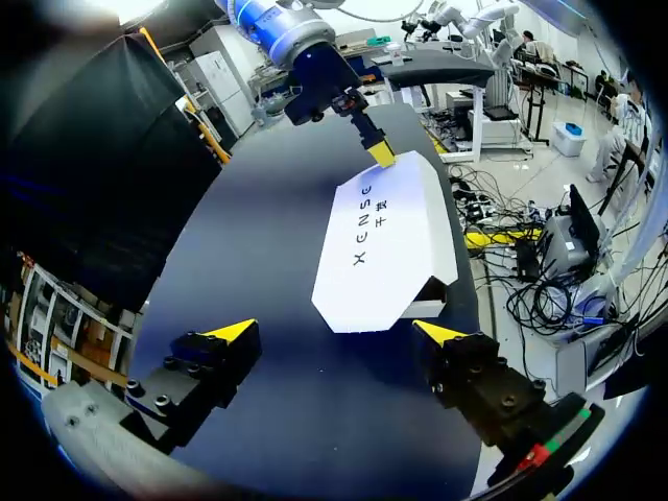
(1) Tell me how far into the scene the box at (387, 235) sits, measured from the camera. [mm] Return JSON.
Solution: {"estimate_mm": 212}
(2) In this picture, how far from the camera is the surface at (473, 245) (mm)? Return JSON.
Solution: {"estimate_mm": 961}
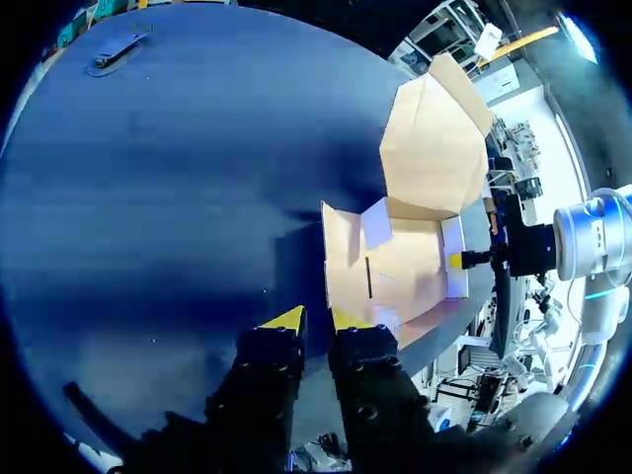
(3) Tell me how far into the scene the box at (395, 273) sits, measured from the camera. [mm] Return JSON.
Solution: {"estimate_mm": 233}
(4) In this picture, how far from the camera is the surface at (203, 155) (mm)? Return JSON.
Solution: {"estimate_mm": 149}
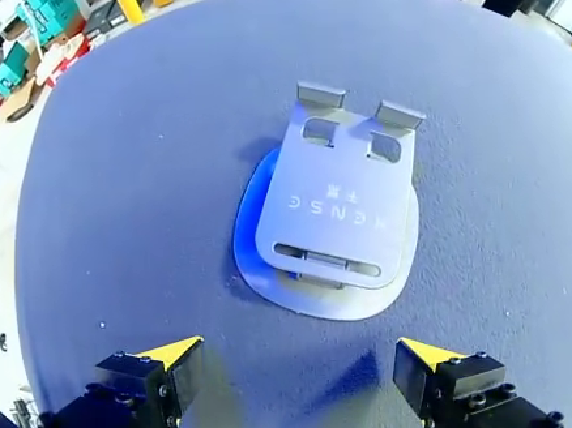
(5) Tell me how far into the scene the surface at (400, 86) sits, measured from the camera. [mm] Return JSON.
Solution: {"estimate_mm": 148}
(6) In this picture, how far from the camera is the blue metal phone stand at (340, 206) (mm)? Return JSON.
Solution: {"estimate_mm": 107}
